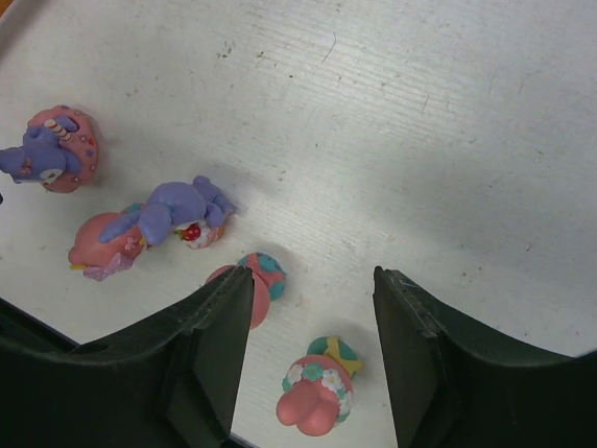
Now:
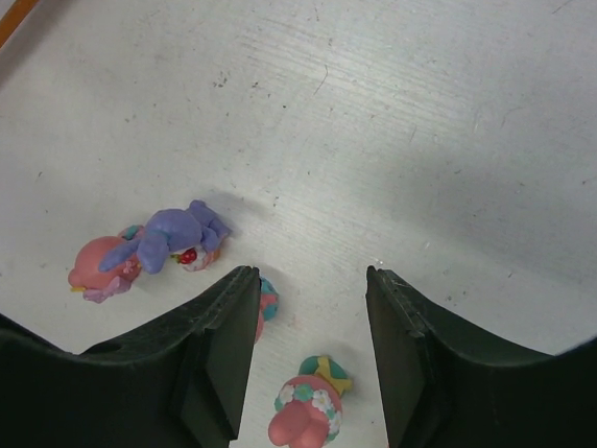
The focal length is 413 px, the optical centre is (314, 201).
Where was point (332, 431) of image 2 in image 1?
[342, 412]
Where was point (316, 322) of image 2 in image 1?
[325, 301]
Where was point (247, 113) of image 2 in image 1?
[253, 84]
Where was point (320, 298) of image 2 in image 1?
[329, 276]
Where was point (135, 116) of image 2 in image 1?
[136, 90]
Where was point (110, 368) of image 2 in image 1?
on the gripper
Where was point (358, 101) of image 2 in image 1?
[368, 69]
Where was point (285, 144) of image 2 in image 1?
[292, 116]
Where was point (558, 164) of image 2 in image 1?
[579, 130]
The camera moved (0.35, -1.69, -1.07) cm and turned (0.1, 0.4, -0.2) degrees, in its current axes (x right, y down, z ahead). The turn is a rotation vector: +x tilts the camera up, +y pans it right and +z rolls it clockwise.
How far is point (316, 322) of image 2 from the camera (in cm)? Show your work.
Match in image 1: (325, 301)
Lens distortion: small
Without the rotation = (325, 301) rotated by (-0.1, -0.4, 0.2) degrees = (322, 302)
Parallax in y = 302 - 322 = -20 px
Pixels from centre = 302 - 201 = 101 px
Depth = (focal length · move down - pixels from centre · move ahead) / parallax = (413 · (-1.69) - 101 · (-1.07)) / (-20) = (-697.97 - (-108.07)) / (-20) = -589.9 / (-20) = 29.5 cm
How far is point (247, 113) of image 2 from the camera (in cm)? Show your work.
Match in image 1: (253, 84)
Lens distortion: small
Without the rotation = (253, 84) rotated by (-0.1, -0.4, 0.2) degrees = (250, 84)
Parallax in y = 84 - 113 = -29 px
Pixels from centre = 84 - 201 = -117 px
Depth = (focal length · move down - pixels from centre · move ahead) / parallax = (413 · (-1.69) - (-117) · (-1.07)) / (-29) = (-697.97 - 125.19) / (-29) = -823.16 / (-29) = 28.4 cm
